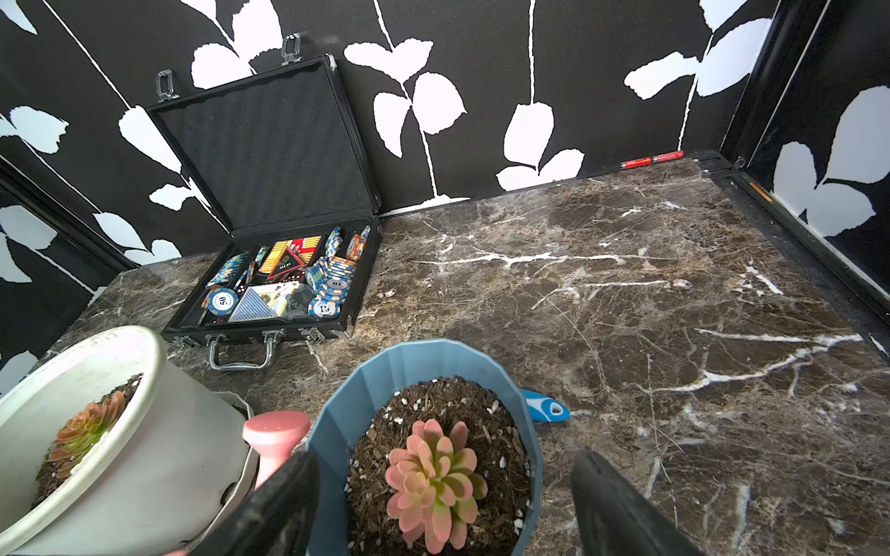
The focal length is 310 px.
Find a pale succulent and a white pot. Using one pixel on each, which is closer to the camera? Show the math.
Pale succulent: pixel (431, 476), depth ≈ 18.0 cm
White pot: pixel (140, 496), depth ≈ 23.4 cm
Depths: 18.0 < 23.4
Closer to the camera: pale succulent
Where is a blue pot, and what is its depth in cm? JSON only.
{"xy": [409, 363], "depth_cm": 22.9}
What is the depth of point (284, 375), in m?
0.386
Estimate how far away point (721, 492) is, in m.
0.225
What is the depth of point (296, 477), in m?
0.081
